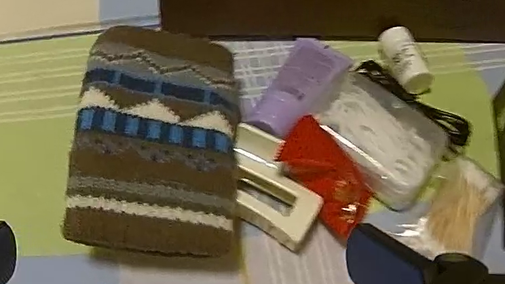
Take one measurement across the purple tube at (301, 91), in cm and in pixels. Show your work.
Actual size ~ 3.5 cm
Endpoints: (275, 75), (320, 103)
Size in pixels = sqrt((320 - 275)**2 + (103 - 75)**2) = 53 px
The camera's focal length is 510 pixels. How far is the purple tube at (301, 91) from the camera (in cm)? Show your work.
Depth = focal length * actual size / size in pixels = 510 * 3.5 / 53 = 33.7 cm
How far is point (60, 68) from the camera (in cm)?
35.9
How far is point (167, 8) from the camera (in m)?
0.35
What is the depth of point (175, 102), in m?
0.28
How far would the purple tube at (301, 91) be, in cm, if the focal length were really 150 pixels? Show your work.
Depth = focal length * actual size / size in pixels = 150 * 3.5 / 53 = 9.9 cm
